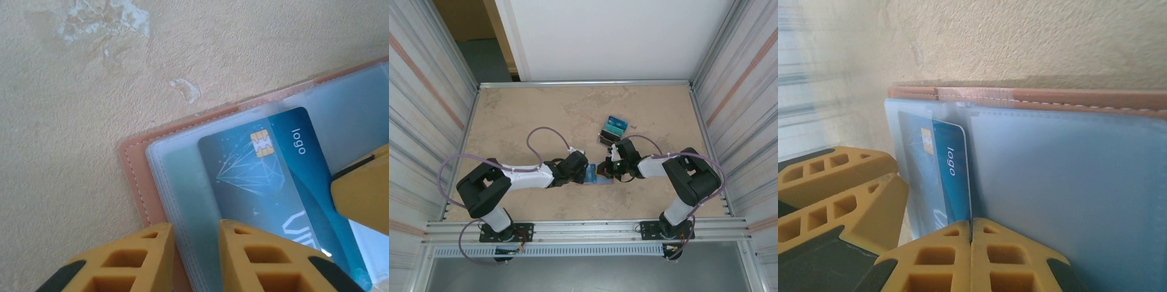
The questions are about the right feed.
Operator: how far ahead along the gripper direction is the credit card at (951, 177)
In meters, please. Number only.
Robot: 0.011
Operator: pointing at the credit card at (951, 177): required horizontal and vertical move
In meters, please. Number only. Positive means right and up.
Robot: -0.009, 0.018
